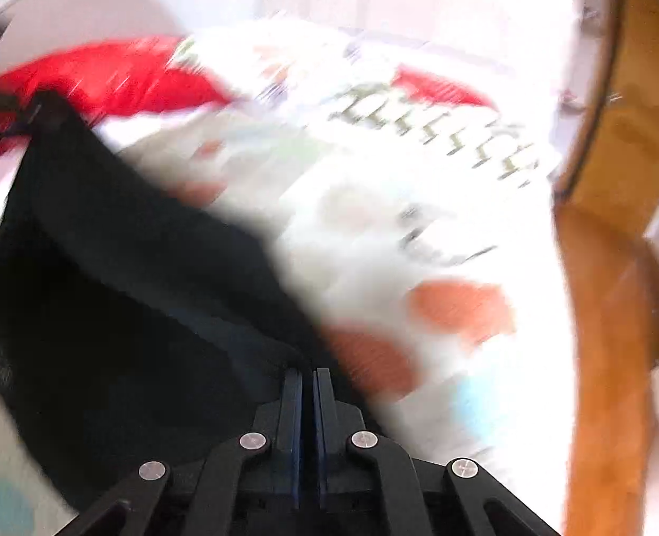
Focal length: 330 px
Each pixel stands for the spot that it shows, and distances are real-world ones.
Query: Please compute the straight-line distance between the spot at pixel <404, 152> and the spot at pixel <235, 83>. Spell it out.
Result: forty centimetres
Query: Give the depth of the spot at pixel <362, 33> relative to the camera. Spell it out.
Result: one hundred seventy-one centimetres
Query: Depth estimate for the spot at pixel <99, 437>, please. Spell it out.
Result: fifteen centimetres
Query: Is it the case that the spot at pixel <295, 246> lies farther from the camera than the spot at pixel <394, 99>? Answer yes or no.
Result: no
